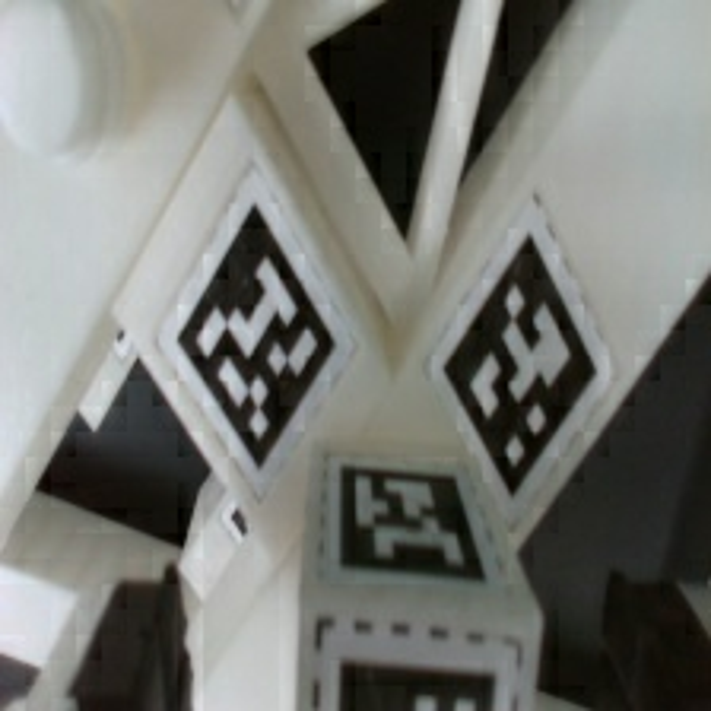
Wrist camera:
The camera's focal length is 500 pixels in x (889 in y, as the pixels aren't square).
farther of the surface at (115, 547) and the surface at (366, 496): surface at (115, 547)
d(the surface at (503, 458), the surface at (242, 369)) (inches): 1.9
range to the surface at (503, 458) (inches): 3.7
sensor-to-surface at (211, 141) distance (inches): 3.2
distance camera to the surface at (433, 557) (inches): 2.8
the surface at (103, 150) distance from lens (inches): 3.2
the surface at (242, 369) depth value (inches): 3.5
